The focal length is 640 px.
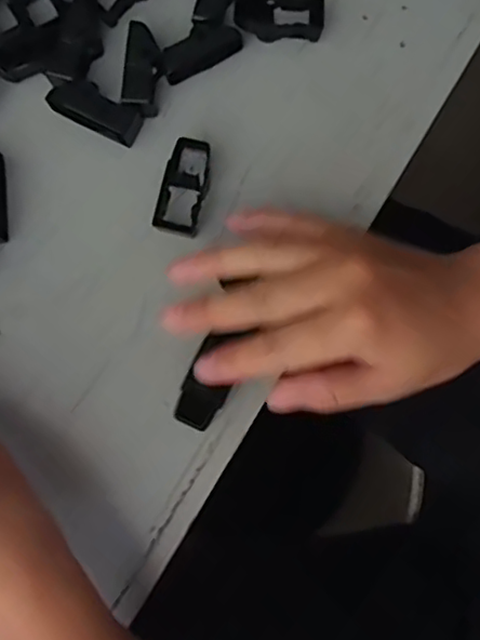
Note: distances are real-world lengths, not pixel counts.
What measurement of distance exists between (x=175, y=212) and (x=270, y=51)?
109 millimetres

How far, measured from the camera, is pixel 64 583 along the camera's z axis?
280mm

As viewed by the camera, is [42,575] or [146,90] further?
[146,90]

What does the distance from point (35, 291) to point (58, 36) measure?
0.139 m

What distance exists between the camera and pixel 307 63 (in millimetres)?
352

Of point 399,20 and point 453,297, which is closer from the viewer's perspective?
point 453,297

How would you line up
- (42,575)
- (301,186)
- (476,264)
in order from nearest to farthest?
1. (42,575)
2. (476,264)
3. (301,186)

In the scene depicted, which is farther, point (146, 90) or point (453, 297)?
point (146, 90)

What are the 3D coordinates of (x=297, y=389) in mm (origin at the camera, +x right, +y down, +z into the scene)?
(26, 30, 293)

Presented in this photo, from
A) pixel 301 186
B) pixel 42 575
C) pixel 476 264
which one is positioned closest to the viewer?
pixel 42 575

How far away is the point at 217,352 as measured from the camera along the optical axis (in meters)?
0.299

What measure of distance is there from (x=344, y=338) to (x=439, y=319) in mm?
43

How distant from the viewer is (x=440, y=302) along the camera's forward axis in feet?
0.942

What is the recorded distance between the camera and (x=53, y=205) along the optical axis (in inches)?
13.71

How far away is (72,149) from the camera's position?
1.150ft

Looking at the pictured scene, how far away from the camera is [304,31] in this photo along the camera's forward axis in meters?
0.342

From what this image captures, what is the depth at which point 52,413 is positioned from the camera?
0.337 m

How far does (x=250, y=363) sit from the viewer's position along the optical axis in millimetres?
290

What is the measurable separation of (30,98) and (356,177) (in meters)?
0.187

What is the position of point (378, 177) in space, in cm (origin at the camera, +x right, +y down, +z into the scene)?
(7.5, -7.7, 34.1)

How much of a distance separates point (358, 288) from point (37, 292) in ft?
0.568

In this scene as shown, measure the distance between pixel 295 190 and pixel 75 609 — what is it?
0.220 metres

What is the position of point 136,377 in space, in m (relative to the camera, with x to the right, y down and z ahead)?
(-0.054, 0.029, 0.341)
